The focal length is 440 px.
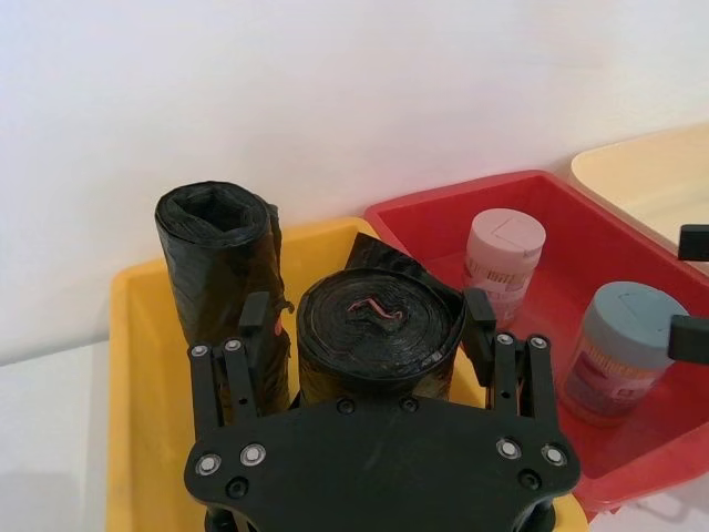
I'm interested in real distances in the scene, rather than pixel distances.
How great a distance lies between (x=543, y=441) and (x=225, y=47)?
0.815 feet

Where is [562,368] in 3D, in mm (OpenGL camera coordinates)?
(155, -75, -321)

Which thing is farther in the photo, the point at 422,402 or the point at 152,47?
the point at 152,47

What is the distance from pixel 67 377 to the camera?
12.35 inches

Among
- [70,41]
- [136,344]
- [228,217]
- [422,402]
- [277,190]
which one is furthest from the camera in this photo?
[277,190]

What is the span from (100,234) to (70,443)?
136 millimetres

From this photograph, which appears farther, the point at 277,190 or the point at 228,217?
the point at 277,190

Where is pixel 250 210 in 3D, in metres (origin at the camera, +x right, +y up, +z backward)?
(-0.043, 0.024, -0.182)

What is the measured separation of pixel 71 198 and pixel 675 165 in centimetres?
58.1

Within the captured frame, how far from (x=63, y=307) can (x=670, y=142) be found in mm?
596

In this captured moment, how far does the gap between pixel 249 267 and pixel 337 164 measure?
165 millimetres

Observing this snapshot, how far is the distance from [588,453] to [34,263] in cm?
37.7

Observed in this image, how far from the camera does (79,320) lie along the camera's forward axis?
0.327 metres

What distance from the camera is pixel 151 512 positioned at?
0.678 ft

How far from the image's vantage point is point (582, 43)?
350mm

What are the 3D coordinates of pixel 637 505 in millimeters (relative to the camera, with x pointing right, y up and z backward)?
(162, -136, -247)

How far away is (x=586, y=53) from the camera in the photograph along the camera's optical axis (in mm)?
357

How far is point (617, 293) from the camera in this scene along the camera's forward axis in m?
0.255

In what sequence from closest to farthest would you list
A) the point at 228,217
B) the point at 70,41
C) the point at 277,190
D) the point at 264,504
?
the point at 264,504 < the point at 228,217 < the point at 70,41 < the point at 277,190

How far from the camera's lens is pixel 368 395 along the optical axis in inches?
5.30

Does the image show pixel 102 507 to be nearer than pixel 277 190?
Yes

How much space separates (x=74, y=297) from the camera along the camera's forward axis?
312mm

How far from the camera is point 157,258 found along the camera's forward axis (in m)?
0.313
